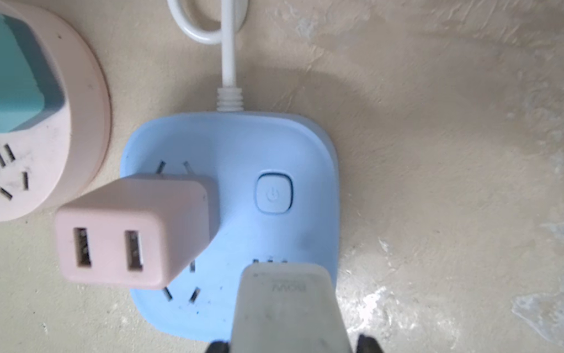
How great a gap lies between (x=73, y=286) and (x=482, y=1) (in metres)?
0.253

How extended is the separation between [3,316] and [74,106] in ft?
0.492

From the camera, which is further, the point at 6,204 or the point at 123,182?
the point at 6,204

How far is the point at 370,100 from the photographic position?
0.170 meters

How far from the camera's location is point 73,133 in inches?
6.72

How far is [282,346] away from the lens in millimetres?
88

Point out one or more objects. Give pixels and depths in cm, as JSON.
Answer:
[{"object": "blue square power strip", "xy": [284, 149], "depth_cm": 15.1}, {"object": "pink adapter", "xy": [135, 230], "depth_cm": 12.0}, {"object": "white plug block", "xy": [287, 304], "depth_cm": 10.6}]

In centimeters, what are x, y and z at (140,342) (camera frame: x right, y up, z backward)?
(-8.1, -8.8, -22.2)

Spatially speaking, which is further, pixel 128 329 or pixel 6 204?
pixel 128 329

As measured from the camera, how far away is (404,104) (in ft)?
0.549

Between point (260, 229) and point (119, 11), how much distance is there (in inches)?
4.87

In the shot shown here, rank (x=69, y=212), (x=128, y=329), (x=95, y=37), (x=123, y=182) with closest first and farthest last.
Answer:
(x=69, y=212) → (x=123, y=182) → (x=95, y=37) → (x=128, y=329)

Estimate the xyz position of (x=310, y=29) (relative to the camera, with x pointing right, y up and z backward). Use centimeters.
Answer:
(1.4, 6.4, -16.8)

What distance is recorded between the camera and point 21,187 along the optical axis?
0.592 feet

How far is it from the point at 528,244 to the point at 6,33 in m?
0.237

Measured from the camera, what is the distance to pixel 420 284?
183mm

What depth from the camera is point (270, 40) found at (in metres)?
0.173

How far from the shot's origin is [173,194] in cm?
13.3
